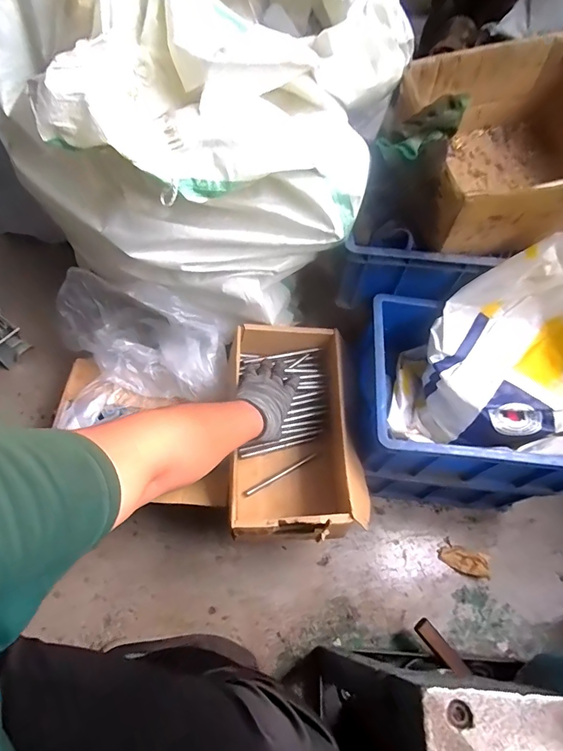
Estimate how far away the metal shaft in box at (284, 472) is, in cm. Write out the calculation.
Edges: (243, 496), (317, 453)
Real size ~ 15.5 cm
Size in the image = sqrt((317 - 243)**2 + (496 - 453)**2) = 86 px
Focal length ~ 430 px
Depth = focal length * real size / size in the image = 430 * 15.5 / 86 = 77.5 cm
